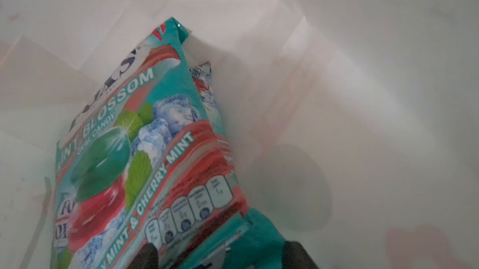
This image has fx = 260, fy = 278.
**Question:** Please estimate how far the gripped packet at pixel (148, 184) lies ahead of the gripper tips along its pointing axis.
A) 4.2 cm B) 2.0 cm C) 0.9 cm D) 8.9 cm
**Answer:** A

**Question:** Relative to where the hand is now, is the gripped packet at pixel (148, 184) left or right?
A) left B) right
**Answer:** A

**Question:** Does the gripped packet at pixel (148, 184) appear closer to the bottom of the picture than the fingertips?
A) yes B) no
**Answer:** B

